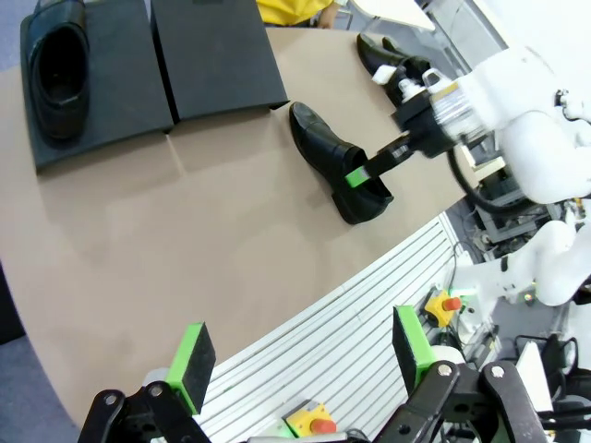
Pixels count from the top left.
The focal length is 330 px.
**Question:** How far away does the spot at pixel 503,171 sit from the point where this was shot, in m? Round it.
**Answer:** 2.47 m

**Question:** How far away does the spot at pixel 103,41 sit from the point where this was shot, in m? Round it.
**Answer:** 0.39 m

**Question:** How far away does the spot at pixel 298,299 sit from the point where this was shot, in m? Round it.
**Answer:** 0.55 m

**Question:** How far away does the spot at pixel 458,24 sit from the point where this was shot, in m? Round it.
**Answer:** 3.21 m

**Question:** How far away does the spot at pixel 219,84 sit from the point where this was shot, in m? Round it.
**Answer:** 0.50 m

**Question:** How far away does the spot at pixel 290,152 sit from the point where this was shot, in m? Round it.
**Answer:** 0.63 m

